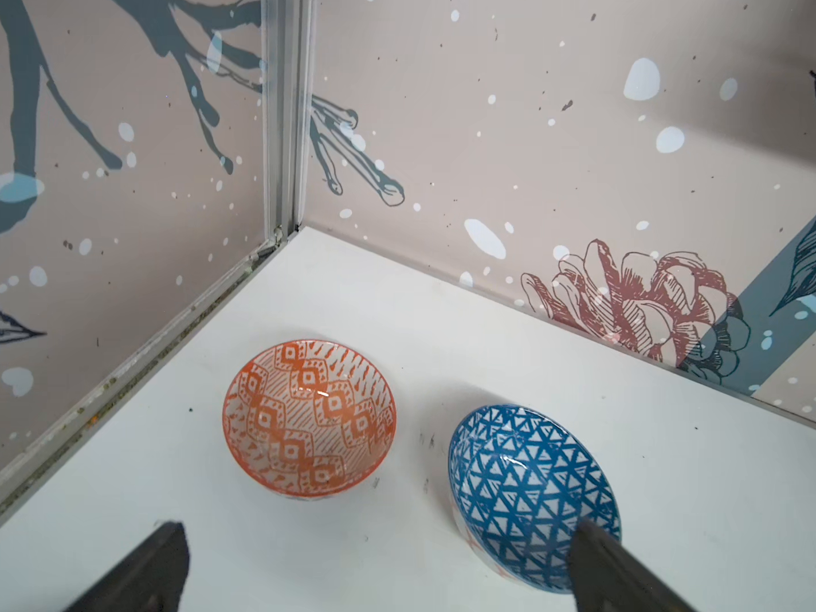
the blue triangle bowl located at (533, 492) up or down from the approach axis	down
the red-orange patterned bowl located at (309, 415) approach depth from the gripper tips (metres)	0.184
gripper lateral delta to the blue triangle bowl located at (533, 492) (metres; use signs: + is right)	0.125
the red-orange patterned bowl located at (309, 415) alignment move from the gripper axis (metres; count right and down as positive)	(-0.050, 0.118)
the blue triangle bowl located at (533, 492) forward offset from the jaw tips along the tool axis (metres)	0.148
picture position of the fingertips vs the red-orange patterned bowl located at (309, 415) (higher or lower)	lower
